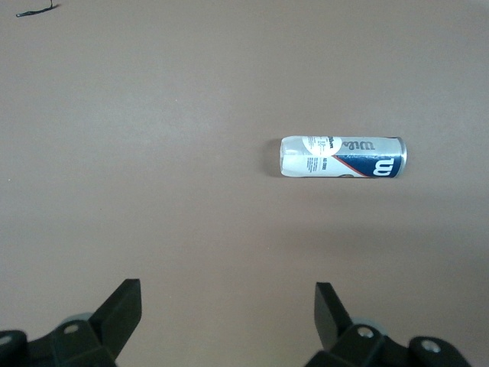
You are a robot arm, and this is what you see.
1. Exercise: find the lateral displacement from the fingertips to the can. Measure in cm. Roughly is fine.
21 to the right
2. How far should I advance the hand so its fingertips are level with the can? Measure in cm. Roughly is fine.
35
